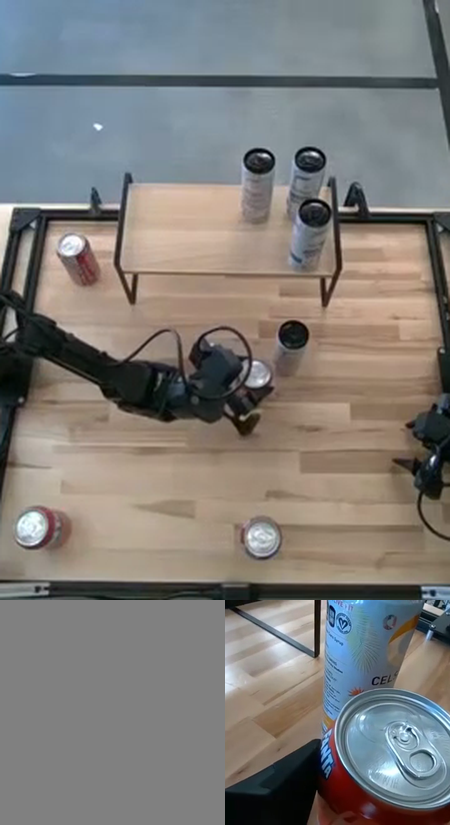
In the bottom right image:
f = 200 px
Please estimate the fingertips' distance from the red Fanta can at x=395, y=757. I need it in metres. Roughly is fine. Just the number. 0.03
